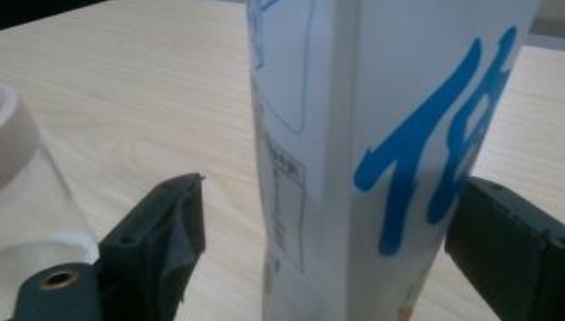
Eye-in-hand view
[request] Tell me how far into the scene pixel (218, 211) sits, measured from the camera.
(A) 0.05 metres
(B) 0.10 metres
(C) 0.21 metres
[reply] C
[request] Is distance camera to pixel (141, 299) smaller than 0.1 metres?
(A) Yes
(B) No
[reply] A
[request] What's the camera depth reading for pixel (564, 242)?
(A) 0.15 metres
(B) 0.10 metres
(C) 0.06 metres
[reply] C
[request] Who's closer to the camera, pixel (60, 46) or pixel (553, 94)?
(A) pixel (60, 46)
(B) pixel (553, 94)
[reply] B
